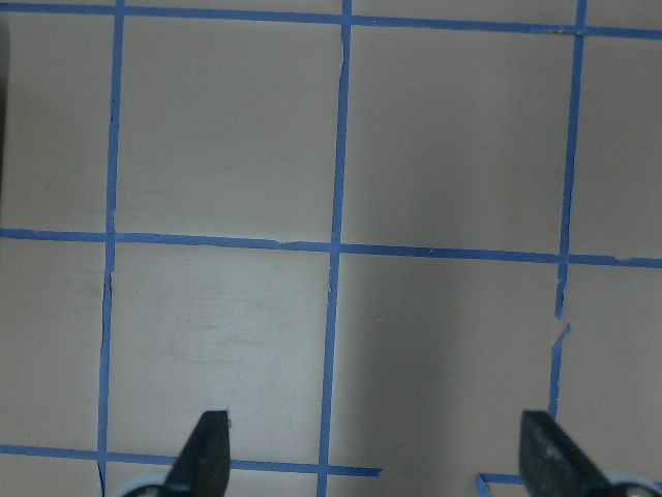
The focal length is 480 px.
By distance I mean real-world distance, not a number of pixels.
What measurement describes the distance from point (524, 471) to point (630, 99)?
487mm

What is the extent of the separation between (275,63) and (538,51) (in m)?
0.272

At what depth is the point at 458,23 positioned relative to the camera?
1.624 feet

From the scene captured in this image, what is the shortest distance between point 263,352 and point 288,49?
31.8 centimetres

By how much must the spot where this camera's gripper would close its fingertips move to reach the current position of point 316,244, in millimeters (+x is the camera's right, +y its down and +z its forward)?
(-31, -63, 344)

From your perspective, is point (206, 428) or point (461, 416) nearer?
point (206, 428)

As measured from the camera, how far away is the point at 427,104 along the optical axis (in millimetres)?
498

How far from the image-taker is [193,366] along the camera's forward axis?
50.9 centimetres

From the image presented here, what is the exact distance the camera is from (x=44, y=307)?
0.509m

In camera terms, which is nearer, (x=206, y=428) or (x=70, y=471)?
(x=206, y=428)

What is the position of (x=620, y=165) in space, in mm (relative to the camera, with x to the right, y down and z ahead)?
(298, -89, 498)

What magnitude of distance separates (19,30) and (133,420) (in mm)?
429

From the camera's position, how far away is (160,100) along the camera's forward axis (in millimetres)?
501

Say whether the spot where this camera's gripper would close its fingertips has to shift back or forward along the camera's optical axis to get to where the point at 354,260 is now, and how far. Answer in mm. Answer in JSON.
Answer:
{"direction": "forward", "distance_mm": 344}

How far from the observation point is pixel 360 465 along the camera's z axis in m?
0.510

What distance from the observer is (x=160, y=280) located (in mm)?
507

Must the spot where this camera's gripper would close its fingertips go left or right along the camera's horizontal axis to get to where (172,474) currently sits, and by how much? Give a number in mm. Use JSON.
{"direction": "left", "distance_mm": 50}

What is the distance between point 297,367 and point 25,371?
291mm

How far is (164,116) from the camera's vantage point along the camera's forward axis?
1.646 ft

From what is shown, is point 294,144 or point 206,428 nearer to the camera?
point 206,428

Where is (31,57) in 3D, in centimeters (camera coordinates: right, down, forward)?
(-31.7, -20.3, 50.1)

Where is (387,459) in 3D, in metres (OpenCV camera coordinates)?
(0.057, 0.222, 0.510)

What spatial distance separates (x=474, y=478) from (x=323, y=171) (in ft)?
1.191

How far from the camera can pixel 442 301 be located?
504mm

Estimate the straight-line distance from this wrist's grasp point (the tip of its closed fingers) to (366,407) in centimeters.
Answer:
36.5
